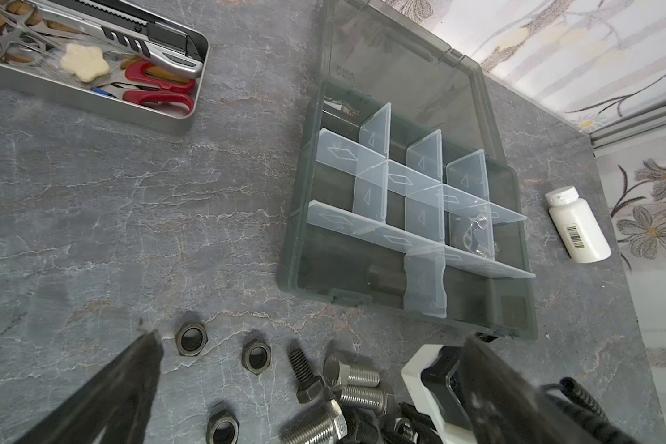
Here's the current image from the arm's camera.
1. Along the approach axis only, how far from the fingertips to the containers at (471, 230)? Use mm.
about 224mm
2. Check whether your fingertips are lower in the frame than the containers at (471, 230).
yes
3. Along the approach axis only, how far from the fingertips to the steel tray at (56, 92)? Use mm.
about 162mm
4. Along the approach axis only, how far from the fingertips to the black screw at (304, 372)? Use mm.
about 87mm
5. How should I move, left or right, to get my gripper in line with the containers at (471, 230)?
right
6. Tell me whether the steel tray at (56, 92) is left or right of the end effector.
left
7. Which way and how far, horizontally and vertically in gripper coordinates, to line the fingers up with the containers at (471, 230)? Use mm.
191mm right; 119mm down
